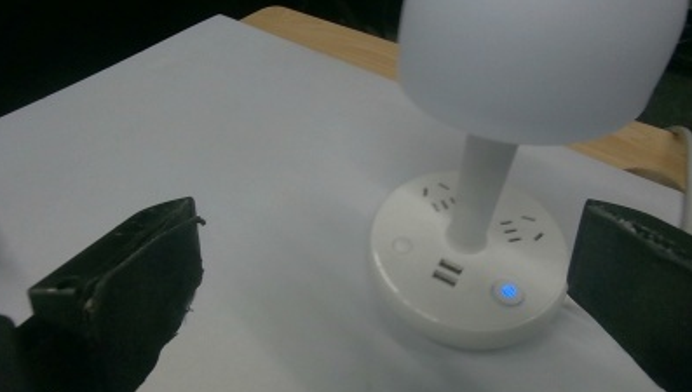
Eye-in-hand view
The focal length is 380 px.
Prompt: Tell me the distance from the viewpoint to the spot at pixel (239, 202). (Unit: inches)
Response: 11.8 inches

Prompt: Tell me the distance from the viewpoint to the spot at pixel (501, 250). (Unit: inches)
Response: 8.7 inches

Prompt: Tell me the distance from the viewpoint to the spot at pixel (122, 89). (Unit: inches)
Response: 16.5 inches

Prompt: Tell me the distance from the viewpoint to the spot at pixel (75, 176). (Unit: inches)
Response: 13.0 inches

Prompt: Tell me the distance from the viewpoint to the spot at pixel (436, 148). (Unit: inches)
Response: 12.7 inches

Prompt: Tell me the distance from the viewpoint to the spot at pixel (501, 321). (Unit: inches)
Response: 7.6 inches

